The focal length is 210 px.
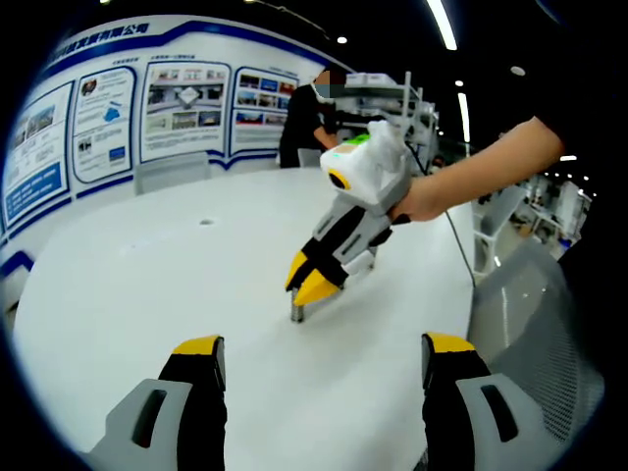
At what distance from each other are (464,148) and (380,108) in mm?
2589

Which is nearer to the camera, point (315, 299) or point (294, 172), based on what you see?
point (315, 299)

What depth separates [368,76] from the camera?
2037 millimetres

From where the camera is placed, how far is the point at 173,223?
46.8cm

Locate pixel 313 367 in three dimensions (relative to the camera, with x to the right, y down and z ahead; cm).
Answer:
(-0.6, 13.8, 19.7)

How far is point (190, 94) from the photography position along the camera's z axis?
4.575ft

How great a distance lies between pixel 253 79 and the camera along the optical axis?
1.812m

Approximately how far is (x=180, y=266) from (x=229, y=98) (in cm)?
226.2

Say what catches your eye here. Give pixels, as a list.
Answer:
- mesh chair (535, 295)

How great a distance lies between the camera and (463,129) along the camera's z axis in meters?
3.584

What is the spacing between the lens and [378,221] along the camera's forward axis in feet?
0.648

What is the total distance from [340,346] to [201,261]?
11.24 inches

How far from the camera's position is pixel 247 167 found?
92.46 inches

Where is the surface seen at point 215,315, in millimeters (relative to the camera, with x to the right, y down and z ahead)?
(-140, 101, 242)

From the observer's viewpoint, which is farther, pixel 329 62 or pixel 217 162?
pixel 329 62

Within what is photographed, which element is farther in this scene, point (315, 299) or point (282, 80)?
point (282, 80)

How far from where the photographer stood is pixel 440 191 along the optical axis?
19.8 centimetres

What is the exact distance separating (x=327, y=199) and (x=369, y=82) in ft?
7.781
